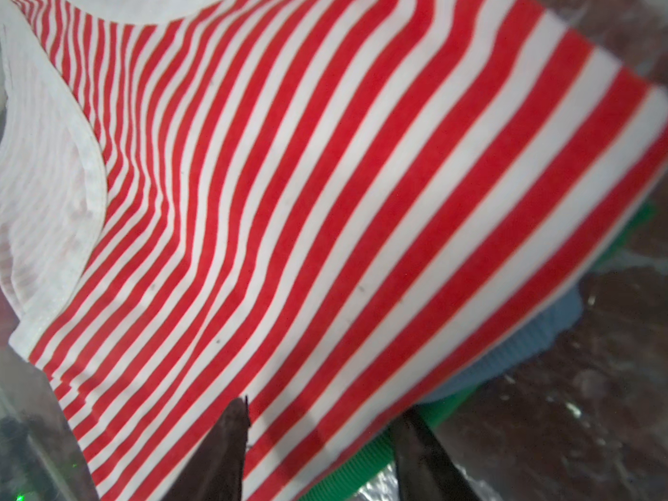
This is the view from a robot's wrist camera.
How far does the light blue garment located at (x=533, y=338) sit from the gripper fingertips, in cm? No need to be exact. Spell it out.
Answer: six centimetres
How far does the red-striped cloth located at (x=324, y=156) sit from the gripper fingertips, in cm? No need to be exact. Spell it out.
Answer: seven centimetres
